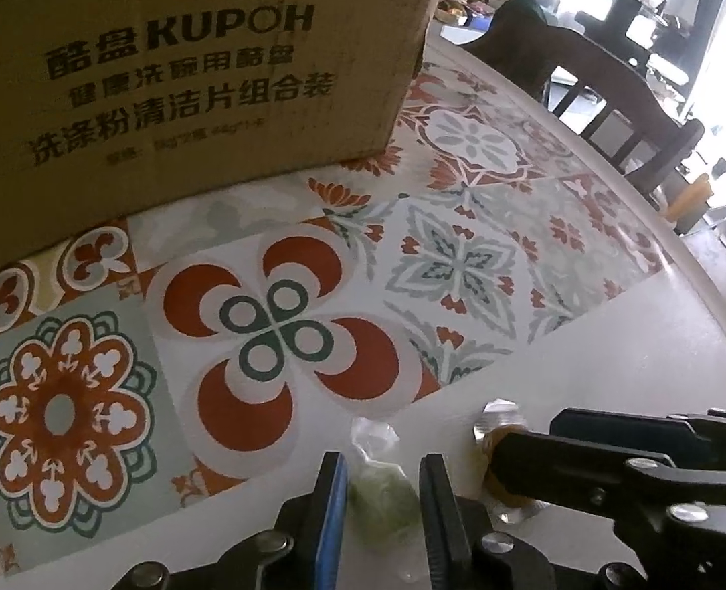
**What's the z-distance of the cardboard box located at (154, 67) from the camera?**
The depth is 12.3 cm.

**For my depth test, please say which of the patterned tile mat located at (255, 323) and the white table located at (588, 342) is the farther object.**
I'd go with the white table.

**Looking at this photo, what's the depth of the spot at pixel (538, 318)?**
18.2 cm or so.

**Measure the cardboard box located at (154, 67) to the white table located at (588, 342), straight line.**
About 22.4 cm apart.

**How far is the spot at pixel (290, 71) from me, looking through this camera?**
Roughly 15.7 cm.

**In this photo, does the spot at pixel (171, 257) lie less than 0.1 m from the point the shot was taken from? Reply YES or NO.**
NO

